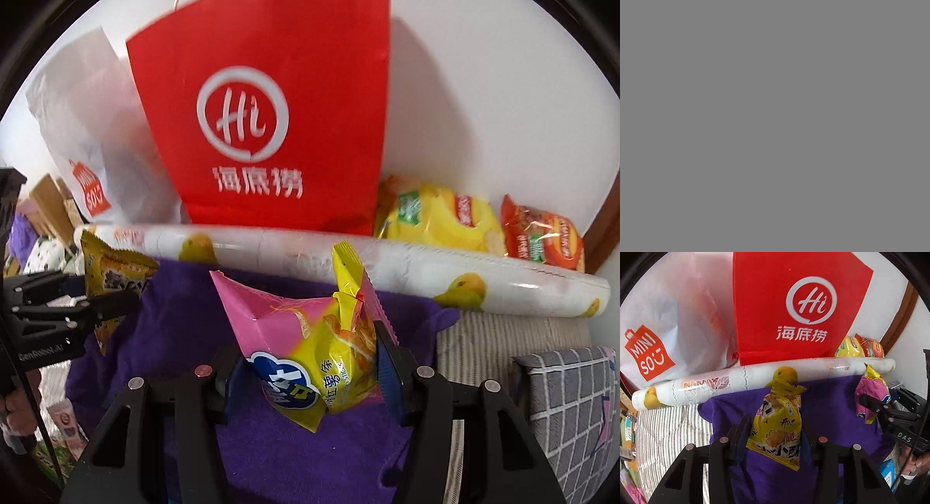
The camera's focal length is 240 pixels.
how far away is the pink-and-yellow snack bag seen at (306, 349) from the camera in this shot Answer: The distance from the camera to the pink-and-yellow snack bag seen at (306, 349) is 3.3 inches.
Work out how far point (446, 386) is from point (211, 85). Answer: In the real scene, point (446, 386) and point (211, 85) are separated by 9.1 inches, point to point.
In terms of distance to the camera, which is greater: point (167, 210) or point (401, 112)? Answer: In terms of distance to the camera, between point (167, 210) and point (401, 112) the larger belongs to point (167, 210).
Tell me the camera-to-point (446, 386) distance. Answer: The depth of point (446, 386) is 2.5 inches.
